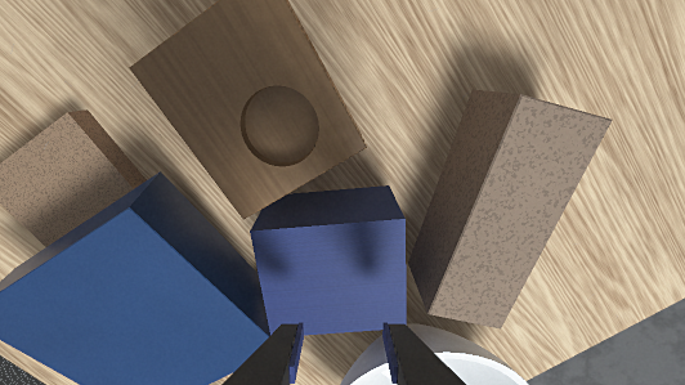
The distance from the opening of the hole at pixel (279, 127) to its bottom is 0.3 inches.
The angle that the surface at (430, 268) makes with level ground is 90 degrees.
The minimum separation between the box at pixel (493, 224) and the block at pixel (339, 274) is 0.5 inches.
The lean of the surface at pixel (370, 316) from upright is 90 degrees.
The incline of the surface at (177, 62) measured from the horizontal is 0 degrees.
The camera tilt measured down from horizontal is 72 degrees.
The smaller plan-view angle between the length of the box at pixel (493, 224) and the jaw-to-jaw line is 75 degrees.
